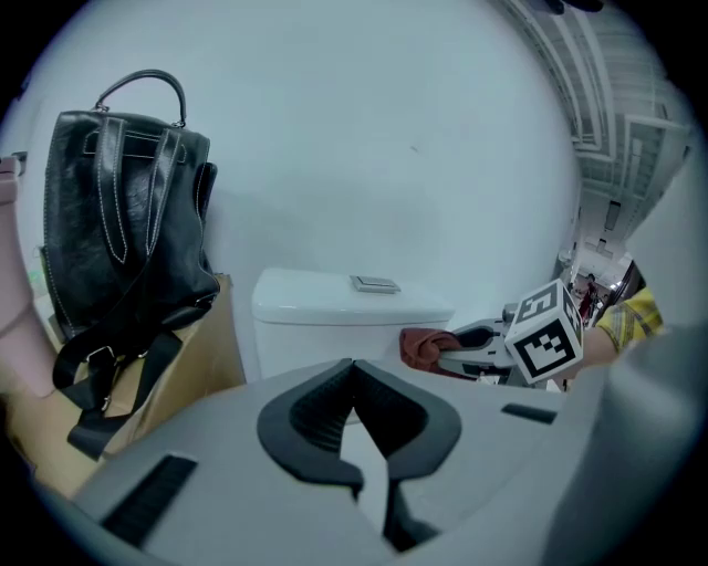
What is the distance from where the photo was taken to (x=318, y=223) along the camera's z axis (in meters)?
0.362

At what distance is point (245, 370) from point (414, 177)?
0.779m

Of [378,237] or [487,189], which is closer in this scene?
[378,237]

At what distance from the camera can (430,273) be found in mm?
521

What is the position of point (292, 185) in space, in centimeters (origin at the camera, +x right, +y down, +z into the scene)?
(-12.9, -20.4, 31.5)

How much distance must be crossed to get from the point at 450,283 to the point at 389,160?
1.524ft

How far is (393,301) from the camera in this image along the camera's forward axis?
26.1 centimetres

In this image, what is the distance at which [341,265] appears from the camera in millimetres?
417

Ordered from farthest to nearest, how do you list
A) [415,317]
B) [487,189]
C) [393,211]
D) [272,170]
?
[487,189] > [393,211] > [272,170] > [415,317]

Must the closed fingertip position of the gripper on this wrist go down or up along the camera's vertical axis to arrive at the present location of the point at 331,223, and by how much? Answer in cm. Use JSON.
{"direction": "up", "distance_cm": 18.5}

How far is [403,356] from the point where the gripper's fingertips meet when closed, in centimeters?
17.0

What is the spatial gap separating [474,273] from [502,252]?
22.7 cm

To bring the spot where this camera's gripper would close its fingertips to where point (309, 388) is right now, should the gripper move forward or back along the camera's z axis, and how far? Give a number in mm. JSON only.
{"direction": "back", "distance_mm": 40}

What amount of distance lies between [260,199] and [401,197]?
1.091 ft

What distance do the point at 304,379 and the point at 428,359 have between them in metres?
0.205

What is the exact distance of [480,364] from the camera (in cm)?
16.5

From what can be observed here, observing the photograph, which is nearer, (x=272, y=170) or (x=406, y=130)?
(x=272, y=170)

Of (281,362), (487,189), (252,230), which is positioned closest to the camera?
(281,362)

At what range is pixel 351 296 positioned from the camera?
0.243 metres

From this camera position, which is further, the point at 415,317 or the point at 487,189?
the point at 487,189

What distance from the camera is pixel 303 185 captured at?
321mm

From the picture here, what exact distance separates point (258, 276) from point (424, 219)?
0.462 m

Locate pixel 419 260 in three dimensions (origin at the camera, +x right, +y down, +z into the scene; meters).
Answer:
(0.201, -0.063, 0.485)

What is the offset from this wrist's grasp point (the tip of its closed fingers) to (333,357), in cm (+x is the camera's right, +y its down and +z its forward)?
(-3.9, 6.4, 13.1)

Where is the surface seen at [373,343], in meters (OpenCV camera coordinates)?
(0.031, 0.098, 0.252)

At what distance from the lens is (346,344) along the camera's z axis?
0.236m

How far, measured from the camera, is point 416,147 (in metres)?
0.352
